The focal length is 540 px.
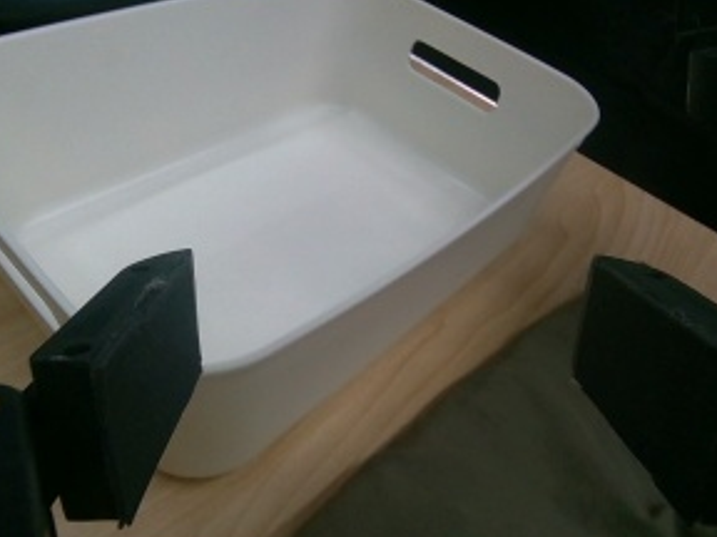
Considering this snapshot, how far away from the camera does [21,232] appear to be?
0.272m

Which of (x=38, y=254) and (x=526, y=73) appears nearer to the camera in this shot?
(x=38, y=254)

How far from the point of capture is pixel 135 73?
0.931 ft

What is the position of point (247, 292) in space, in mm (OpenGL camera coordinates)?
(-57, -12, -276)

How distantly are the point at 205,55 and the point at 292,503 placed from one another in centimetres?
24.8

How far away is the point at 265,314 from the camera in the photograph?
0.879 ft

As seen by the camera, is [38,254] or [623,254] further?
[623,254]

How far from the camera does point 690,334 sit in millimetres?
75

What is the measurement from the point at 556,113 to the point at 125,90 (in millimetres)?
234

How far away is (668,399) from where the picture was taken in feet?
0.259

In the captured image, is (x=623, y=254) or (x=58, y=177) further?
(x=623, y=254)

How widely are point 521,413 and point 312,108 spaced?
0.859 ft

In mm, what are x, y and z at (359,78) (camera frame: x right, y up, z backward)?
(0, 135, -383)

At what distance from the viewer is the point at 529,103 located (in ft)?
1.017

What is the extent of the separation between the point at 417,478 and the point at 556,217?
0.747ft

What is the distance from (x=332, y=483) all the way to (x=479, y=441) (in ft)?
0.206

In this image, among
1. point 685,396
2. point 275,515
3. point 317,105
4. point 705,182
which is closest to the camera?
point 685,396

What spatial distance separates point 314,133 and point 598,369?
317 mm

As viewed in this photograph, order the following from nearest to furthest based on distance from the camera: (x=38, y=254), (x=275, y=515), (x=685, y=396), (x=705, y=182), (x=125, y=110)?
1. (x=685, y=396)
2. (x=275, y=515)
3. (x=38, y=254)
4. (x=125, y=110)
5. (x=705, y=182)

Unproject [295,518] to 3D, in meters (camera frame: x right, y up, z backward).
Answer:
(-0.025, -0.097, -0.208)

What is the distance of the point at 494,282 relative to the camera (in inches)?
12.40

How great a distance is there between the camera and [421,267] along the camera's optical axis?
193 millimetres

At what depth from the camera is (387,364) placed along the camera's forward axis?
26.3 cm
